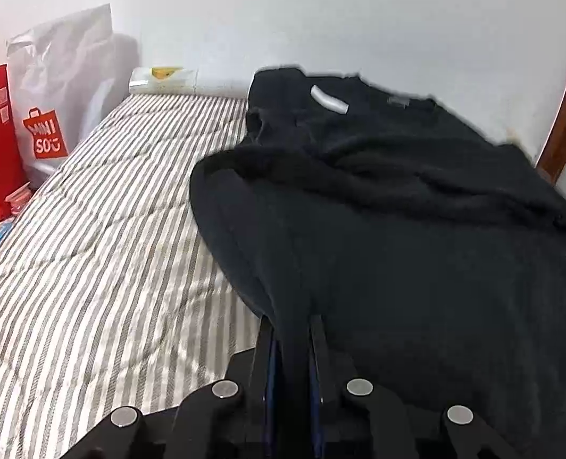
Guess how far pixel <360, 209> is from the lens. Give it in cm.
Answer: Roughly 21.9 cm.
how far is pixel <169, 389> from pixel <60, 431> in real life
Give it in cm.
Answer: They're about 6.5 cm apart.
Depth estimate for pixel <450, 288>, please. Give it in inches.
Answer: 7.0 in.
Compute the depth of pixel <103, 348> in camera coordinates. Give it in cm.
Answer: That's 15.5 cm.
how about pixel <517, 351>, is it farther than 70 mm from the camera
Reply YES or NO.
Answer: YES
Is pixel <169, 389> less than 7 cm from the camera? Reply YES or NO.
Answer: NO
